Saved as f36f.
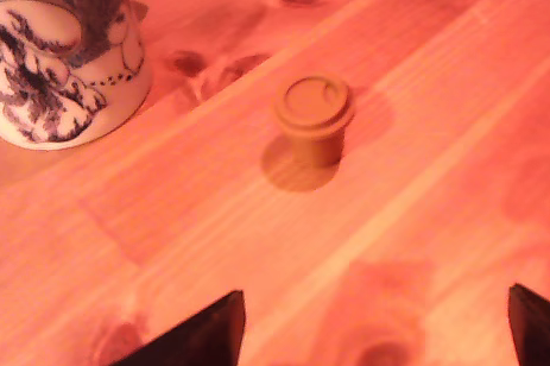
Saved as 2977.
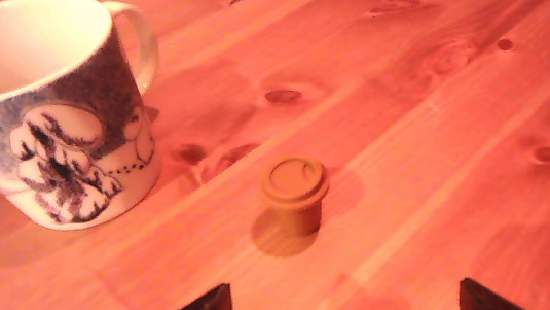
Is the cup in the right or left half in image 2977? left
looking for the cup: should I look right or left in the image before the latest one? left
